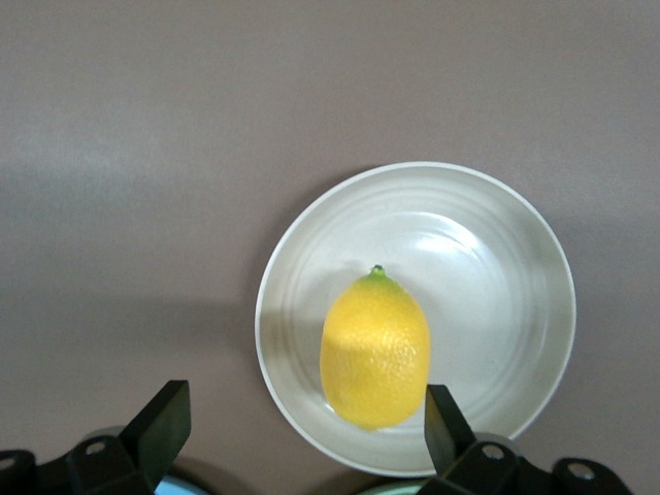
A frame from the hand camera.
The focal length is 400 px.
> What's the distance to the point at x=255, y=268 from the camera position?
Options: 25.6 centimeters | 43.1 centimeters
25.6 centimeters
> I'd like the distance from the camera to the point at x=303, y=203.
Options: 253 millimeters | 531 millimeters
253 millimeters
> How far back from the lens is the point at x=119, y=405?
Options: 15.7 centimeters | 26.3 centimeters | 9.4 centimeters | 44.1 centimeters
26.3 centimeters
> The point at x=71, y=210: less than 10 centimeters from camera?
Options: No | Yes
No
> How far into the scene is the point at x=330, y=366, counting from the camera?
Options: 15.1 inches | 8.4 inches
8.4 inches
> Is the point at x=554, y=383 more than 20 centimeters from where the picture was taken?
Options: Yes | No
Yes
